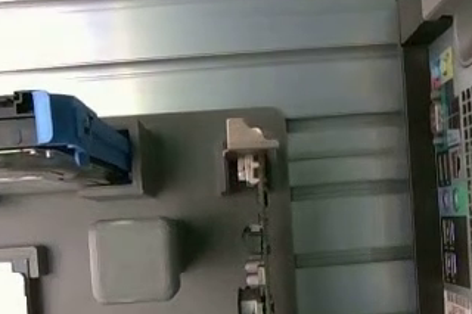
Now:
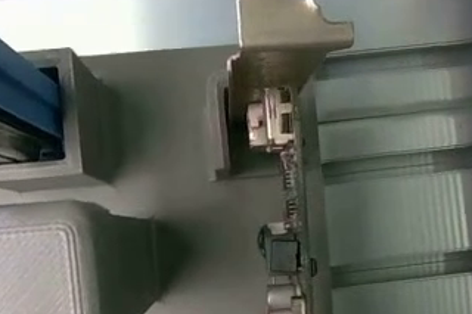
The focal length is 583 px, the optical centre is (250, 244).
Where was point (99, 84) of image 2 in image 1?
[149, 134]
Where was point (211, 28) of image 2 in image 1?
[219, 96]
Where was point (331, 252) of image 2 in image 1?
[294, 245]
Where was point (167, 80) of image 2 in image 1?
[193, 131]
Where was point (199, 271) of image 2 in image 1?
[210, 255]
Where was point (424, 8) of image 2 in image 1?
[361, 88]
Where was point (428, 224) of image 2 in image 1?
[359, 229]
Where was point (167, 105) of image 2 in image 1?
[192, 147]
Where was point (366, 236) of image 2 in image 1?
[318, 236]
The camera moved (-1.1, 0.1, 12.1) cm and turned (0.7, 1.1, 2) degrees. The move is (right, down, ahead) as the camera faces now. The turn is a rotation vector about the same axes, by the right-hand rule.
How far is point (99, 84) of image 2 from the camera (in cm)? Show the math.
Match in image 1: (149, 134)
Lens distortion: small
Corrected for the turn = (149, 134) rotated by (-0.7, -1.1, -2) degrees = (134, 145)
Parallax in y = 145 - 84 = 61 px
Pixels from centre = 145 - 244 = -99 px
Depth = (focal length * move down - pixels from centre * move ahead) / parallax = (583 * 0.1 - (-99) * 12.1) / 61 = (58.3 - (-1197.9)) / 61 = 1256.2 / 61 = 20.6 cm
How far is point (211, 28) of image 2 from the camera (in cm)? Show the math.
Match in image 1: (219, 96)
Lens distortion: small
Corrected for the turn = (219, 96) rotated by (-0.7, -1.1, -2) degrees = (203, 105)
Parallax in y = 105 - 28 = 77 px
Pixels from centre = 105 - 244 = -139 px
Depth = (focal length * move down - pixels from centre * move ahead) / parallax = (583 * 0.1 - (-139) * 12.1) / 77 = (58.3 - (-1681.9)) / 77 = 1740.2 / 77 = 22.6 cm
